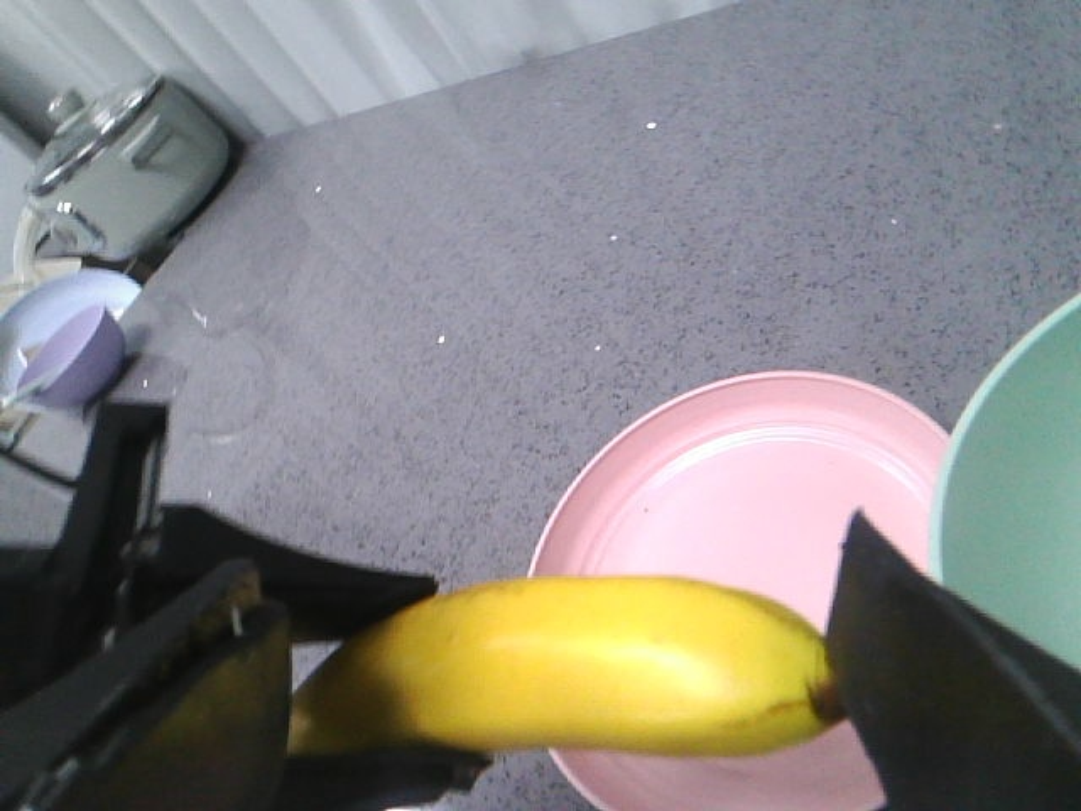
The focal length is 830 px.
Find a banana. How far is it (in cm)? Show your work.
Location: (662, 666)
Edges: (565, 745), (566, 578)
Size in the image = sqrt((566 - 565)**2 + (745 - 578)**2) = 167 px
Physical size ~ 3.5 cm
Depth = focal length * physical size / size in the image = 830 * 3.5 / 167 = 17.4 cm
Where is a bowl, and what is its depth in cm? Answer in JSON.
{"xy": [1007, 499], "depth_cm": 23.9}
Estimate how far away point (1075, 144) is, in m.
0.402
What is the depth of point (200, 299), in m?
0.948
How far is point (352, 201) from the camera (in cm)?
87.6
